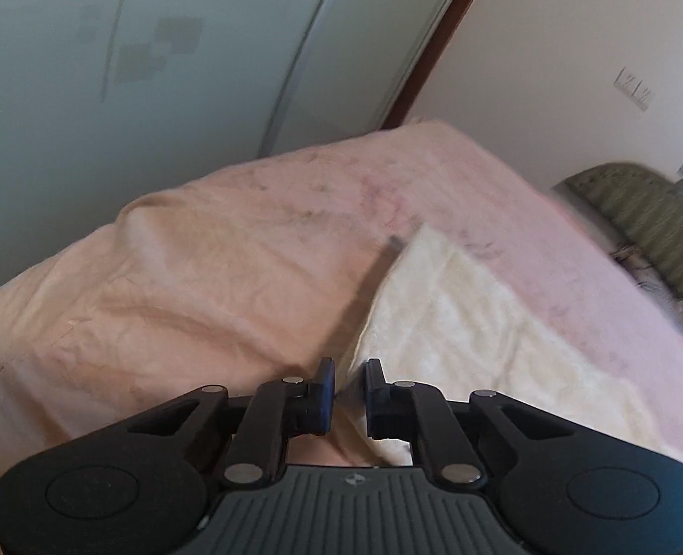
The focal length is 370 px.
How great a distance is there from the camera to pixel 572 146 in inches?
49.90

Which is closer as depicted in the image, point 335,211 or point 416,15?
point 335,211

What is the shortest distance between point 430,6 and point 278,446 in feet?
5.172

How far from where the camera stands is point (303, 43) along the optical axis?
74.7 cm

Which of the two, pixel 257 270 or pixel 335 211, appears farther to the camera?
pixel 335 211

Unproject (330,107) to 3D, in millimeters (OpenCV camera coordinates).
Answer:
(-40, -547, 1106)

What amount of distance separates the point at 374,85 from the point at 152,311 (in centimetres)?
134.1

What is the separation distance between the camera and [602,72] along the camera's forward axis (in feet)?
3.506

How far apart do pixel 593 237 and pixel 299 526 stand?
5.601 ft

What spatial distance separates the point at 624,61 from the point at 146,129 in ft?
5.522

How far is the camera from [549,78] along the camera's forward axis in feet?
3.959

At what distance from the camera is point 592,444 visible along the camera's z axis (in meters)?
0.060

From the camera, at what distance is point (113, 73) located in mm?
424

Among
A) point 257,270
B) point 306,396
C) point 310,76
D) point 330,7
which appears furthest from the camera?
point 310,76

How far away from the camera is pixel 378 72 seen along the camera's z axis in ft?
3.981

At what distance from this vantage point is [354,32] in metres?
0.905

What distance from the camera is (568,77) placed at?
1159 mm

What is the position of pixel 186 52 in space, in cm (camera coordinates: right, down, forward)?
(-27.2, -38.7, 51.7)

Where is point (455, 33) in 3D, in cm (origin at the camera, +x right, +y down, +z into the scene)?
(48.8, -107.9, 132.5)

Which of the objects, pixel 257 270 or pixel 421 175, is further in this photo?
pixel 421 175

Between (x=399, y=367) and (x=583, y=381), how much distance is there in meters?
0.222

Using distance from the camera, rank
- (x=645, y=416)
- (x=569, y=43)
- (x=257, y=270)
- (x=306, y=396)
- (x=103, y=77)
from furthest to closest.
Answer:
(x=569, y=43) → (x=103, y=77) → (x=645, y=416) → (x=257, y=270) → (x=306, y=396)

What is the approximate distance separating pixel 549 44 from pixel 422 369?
1.608 m
